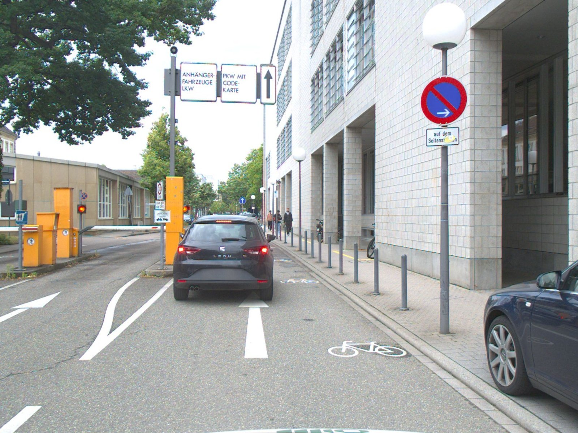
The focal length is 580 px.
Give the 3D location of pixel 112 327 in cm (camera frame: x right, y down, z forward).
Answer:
(-232, 139, 770)

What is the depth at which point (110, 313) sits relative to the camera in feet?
28.7

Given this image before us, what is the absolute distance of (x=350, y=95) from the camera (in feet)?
73.7

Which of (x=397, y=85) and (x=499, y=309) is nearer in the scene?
(x=499, y=309)

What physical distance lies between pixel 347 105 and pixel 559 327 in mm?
19721

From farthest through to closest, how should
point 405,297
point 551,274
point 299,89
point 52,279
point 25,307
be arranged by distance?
point 299,89 > point 52,279 > point 405,297 > point 25,307 > point 551,274

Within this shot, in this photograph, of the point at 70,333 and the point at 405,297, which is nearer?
the point at 70,333

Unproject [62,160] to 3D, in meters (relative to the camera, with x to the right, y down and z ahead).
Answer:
(-16.57, -3.91, 42.76)

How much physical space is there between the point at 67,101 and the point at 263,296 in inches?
899

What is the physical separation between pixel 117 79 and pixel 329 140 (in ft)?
34.5

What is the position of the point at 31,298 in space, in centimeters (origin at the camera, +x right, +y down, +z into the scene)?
(-456, 138, 1035)

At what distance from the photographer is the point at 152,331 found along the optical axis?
7.57m

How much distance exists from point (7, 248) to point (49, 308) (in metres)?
16.9

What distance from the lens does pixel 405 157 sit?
15.3 metres

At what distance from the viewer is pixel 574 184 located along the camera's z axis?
7.75m

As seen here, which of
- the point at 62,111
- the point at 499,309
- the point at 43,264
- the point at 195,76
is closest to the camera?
the point at 499,309

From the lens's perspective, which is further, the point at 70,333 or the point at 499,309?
the point at 70,333

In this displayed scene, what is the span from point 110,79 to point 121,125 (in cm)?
242

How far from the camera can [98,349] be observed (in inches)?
255

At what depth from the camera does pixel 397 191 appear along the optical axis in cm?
1616

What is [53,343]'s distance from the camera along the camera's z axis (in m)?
6.78

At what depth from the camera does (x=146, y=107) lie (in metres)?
28.3

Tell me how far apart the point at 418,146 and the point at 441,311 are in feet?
21.1
